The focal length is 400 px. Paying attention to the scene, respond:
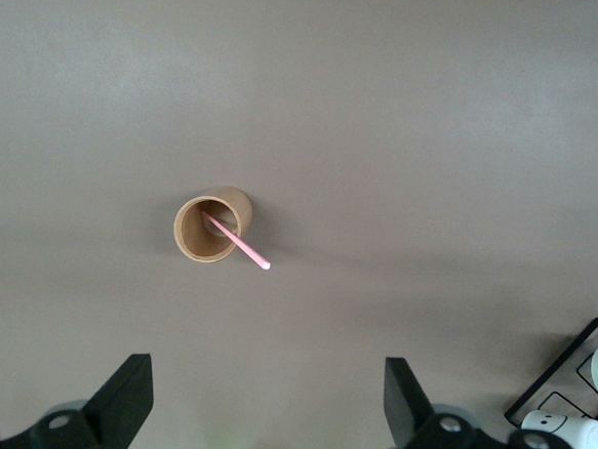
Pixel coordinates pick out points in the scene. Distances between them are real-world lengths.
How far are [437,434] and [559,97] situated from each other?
24.45 inches

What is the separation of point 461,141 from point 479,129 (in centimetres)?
3.1

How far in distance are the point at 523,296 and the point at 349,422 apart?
0.35 meters

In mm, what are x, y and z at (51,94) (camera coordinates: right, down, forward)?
(-353, -185, 559)

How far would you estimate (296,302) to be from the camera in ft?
2.05

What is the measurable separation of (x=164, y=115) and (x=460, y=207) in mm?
456

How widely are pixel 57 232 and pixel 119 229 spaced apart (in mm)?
95

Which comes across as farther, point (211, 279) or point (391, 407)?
point (211, 279)

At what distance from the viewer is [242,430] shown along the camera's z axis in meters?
0.67

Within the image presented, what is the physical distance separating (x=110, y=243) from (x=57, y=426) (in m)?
0.55

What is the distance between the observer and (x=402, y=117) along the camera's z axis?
1.866 ft

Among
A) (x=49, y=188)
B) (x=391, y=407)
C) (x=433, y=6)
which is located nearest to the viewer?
(x=391, y=407)

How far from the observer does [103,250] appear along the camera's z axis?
1.990 feet

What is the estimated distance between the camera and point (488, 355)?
646mm

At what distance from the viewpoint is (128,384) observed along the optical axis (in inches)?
5.08

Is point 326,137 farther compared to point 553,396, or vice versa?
point 553,396

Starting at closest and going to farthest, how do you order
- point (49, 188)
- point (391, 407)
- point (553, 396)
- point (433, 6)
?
point (391, 407)
point (433, 6)
point (49, 188)
point (553, 396)

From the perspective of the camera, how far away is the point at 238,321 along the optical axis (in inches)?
24.86

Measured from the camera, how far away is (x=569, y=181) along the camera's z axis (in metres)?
0.59

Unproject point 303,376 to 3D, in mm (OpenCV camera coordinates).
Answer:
(7, 250, 652)

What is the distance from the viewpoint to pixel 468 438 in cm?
10.0

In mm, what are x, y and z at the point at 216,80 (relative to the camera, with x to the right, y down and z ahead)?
(-116, -204, 557)

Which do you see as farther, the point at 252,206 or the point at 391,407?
the point at 252,206
